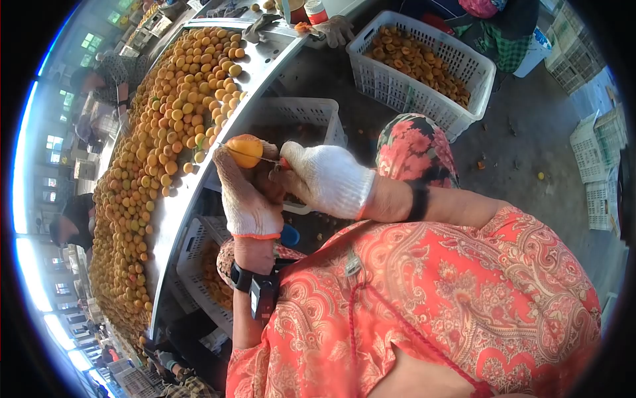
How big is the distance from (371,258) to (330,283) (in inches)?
2.17

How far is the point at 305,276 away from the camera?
0.758 ft

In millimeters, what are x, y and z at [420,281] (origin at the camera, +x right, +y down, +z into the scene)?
(81, 73, 148)

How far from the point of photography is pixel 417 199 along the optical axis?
233mm

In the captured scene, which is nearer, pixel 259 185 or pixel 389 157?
pixel 259 185

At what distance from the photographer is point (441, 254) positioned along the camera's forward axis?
163 mm

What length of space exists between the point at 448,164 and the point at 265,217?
30.8 cm

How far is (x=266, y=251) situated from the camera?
0.254 metres

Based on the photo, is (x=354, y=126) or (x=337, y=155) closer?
(x=337, y=155)

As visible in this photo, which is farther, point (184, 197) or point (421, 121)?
point (184, 197)

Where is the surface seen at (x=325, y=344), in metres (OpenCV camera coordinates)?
(0.001, 0.136, 0.150)

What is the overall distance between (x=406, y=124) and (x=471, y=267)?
26.0cm

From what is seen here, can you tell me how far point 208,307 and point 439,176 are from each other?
962 millimetres

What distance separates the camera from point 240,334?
23.6 centimetres

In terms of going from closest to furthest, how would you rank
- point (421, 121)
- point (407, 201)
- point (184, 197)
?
1. point (407, 201)
2. point (421, 121)
3. point (184, 197)

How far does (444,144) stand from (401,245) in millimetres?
227

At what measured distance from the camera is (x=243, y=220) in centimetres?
22.1

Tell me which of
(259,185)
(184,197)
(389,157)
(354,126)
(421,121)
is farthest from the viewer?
(354,126)

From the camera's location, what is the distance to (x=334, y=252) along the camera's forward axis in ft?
0.871

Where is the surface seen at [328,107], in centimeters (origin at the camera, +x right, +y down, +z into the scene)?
(1.3, -27.7, 59.8)

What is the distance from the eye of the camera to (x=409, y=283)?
159mm

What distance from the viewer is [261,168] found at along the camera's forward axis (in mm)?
246

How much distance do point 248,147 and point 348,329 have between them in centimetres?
21.0
